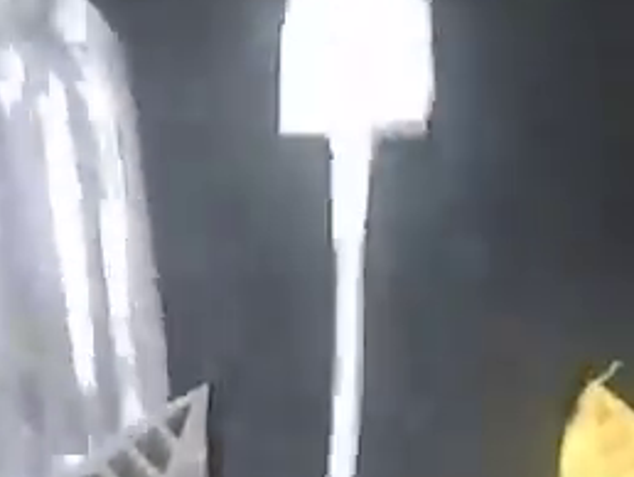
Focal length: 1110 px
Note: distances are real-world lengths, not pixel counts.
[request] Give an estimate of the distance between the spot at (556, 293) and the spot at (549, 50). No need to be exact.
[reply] Around 0.04 m.
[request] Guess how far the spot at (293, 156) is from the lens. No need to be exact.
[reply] Around 0.20 m.
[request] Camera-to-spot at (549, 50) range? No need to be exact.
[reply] Around 0.19 m.
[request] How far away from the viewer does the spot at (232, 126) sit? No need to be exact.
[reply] Around 0.20 m.
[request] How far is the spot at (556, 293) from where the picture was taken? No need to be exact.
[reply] Around 0.20 m.
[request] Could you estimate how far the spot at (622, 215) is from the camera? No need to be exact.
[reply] Around 0.19 m.
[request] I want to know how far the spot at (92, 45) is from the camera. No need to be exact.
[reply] Around 0.20 m.
